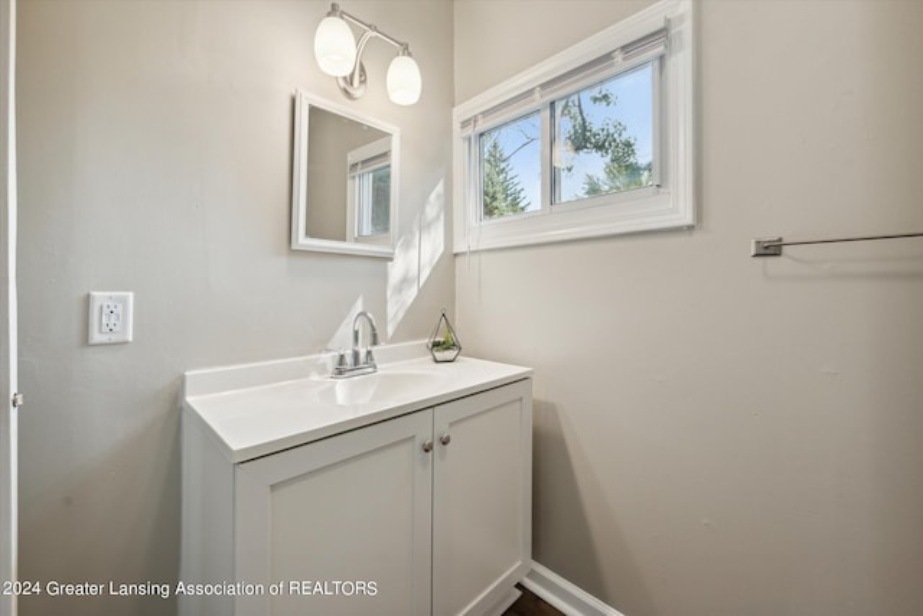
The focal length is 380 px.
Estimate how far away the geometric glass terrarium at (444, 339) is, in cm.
152.1
